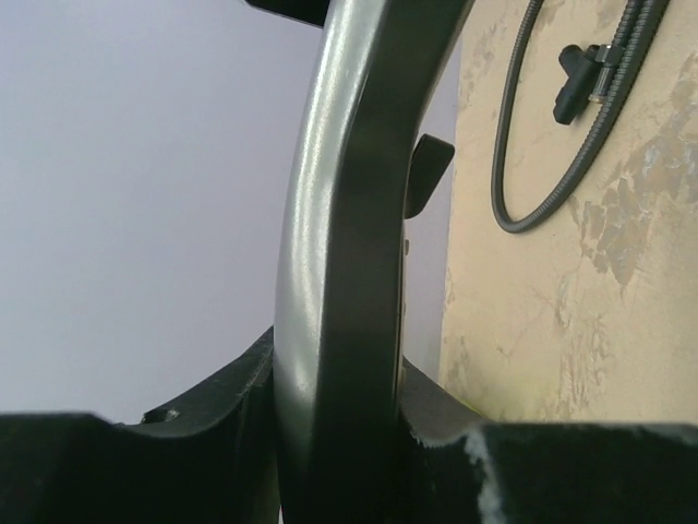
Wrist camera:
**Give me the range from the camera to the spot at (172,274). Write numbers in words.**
Twenty-seven inches.

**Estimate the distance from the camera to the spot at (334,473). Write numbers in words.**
Three inches.

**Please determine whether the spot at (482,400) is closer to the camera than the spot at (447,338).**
Yes.

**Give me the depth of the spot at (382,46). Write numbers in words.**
Three inches.

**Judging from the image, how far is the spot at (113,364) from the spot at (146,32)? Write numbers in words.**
Twenty-two inches.

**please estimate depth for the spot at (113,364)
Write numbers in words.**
Twenty-five inches.

